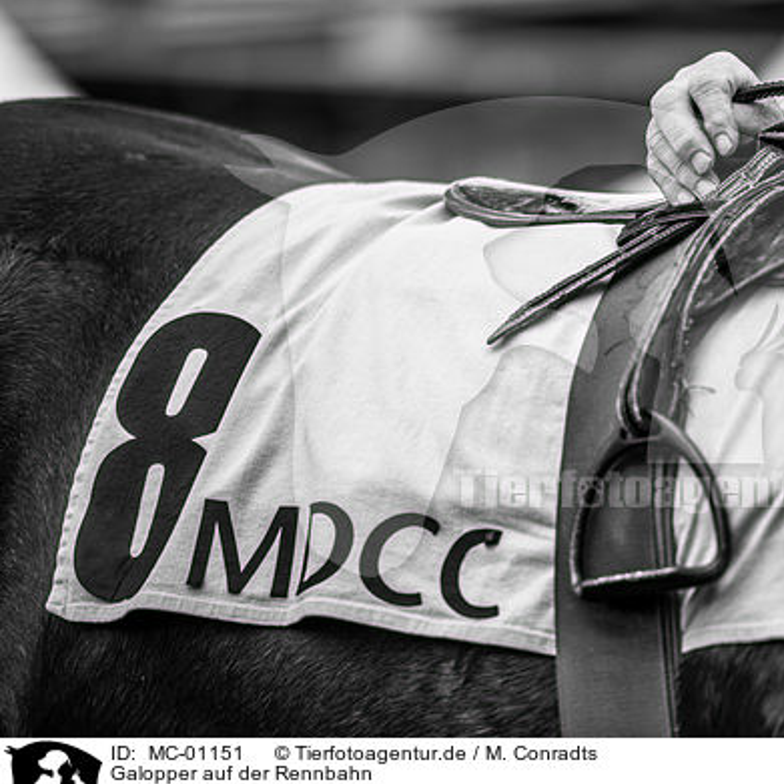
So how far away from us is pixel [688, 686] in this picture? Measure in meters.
1.428 m.
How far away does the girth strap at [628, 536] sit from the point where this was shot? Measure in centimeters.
144.0 cm.
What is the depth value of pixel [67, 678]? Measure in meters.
1.689 m.
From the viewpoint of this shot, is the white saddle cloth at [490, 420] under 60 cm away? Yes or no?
No.
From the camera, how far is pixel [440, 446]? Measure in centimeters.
152.5 cm.
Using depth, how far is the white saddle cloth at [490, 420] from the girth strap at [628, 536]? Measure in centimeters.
14.8 cm.
